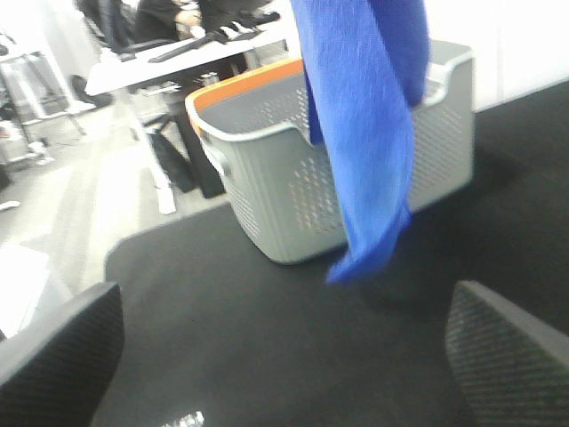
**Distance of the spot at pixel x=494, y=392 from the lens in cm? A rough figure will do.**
9 cm.

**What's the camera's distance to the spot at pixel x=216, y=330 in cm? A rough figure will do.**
45 cm.

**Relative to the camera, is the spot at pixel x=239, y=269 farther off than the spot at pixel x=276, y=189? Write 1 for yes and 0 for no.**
1

